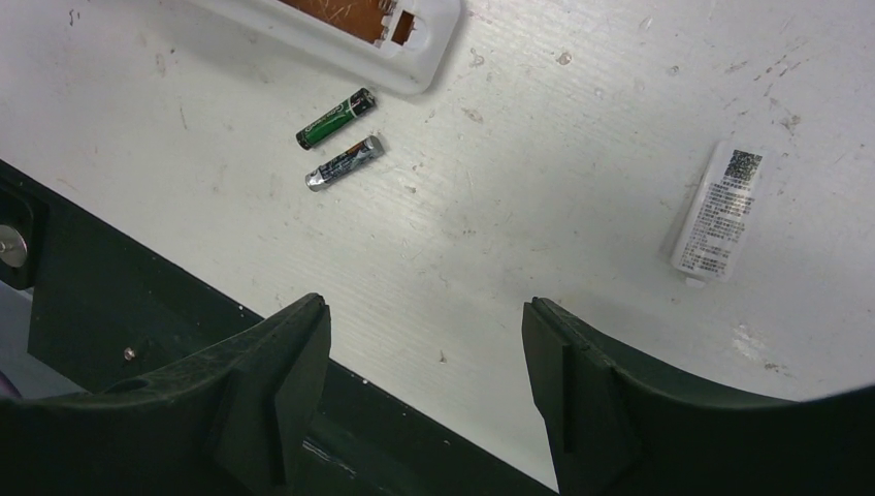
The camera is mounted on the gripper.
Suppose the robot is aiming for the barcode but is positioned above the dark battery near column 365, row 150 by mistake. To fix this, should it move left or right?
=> right
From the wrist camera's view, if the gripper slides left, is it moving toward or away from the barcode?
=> away from
